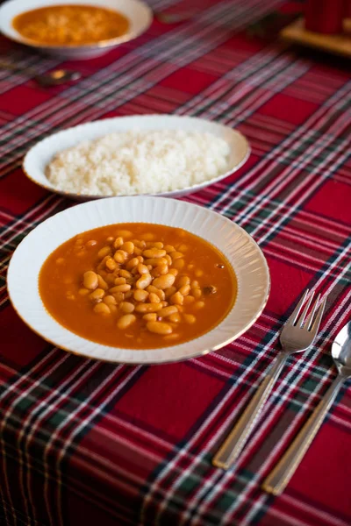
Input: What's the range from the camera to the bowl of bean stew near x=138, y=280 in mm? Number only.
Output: 832
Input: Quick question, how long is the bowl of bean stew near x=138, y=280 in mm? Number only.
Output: 223
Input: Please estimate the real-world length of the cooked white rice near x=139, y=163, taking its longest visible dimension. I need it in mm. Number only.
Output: 186
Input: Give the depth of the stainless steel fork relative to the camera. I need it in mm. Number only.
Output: 822
